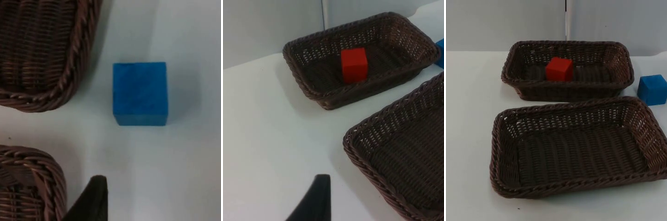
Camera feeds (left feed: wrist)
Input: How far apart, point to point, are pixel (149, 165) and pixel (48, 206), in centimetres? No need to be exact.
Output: 11
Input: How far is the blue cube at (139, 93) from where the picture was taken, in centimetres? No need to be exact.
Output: 25
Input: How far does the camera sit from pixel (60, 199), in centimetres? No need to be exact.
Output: 22
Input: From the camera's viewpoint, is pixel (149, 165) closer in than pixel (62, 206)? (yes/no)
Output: no
